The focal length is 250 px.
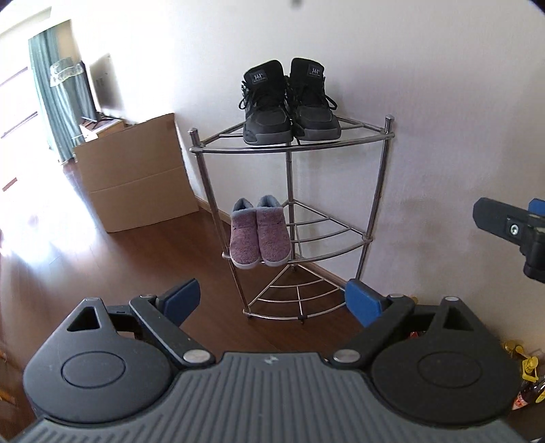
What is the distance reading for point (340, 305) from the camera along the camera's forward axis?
108.8 cm

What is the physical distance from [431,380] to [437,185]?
2.339ft

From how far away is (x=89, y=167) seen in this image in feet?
4.379

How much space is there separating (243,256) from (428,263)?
2.057ft

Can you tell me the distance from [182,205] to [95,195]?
65.3 centimetres

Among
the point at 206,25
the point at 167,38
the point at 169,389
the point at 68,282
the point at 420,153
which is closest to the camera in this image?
the point at 169,389

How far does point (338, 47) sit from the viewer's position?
0.568 metres

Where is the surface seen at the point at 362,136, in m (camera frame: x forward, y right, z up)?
(0.680, 0.253, 0.247)

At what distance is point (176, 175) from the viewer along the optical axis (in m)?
1.544

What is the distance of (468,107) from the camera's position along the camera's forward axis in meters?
0.430

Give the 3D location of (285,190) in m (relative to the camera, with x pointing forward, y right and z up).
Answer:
(1.058, 0.047, 0.132)

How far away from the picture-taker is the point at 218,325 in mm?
1083

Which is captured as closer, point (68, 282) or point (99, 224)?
point (68, 282)

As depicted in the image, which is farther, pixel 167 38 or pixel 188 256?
pixel 188 256

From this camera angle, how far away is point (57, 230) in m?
1.708

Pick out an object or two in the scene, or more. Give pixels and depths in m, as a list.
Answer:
- cardboard box (136, 177): 1.466 m
- chrome three-tier corner rack (375, 201): 0.736 m
- dark wood floor (102, 273): 1.340 m

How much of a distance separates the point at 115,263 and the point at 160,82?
1.156 meters

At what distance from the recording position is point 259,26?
0.673 m
